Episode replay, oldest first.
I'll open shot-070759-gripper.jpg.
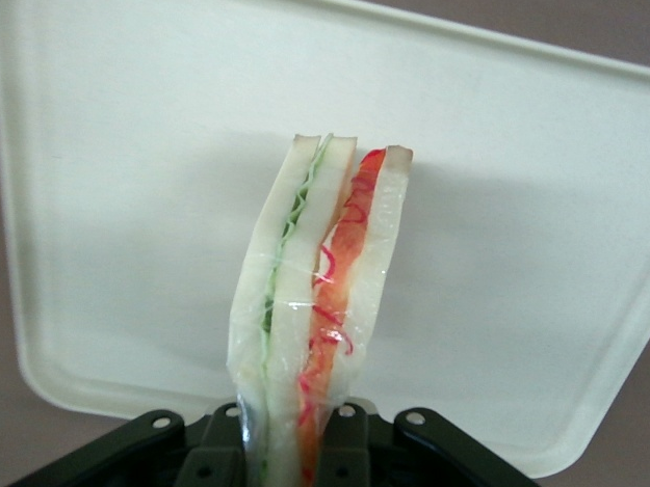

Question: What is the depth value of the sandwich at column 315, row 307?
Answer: 0.114 m

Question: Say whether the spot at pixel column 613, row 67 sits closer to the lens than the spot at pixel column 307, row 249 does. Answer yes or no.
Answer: no

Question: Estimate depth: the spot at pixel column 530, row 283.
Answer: 0.244 m

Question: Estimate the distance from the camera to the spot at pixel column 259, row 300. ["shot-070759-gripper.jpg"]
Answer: 0.117 m

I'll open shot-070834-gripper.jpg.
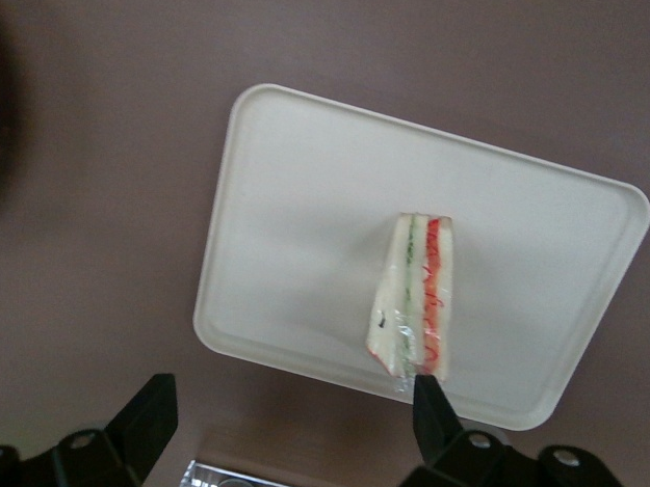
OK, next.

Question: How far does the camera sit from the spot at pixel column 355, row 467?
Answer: 0.452 m

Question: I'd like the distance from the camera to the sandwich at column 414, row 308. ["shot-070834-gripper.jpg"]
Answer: 0.348 m

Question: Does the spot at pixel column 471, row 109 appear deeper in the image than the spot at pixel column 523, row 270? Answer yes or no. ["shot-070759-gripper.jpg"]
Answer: no

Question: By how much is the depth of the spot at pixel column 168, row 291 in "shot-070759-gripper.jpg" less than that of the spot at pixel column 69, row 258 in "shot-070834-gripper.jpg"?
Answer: 0.156 m

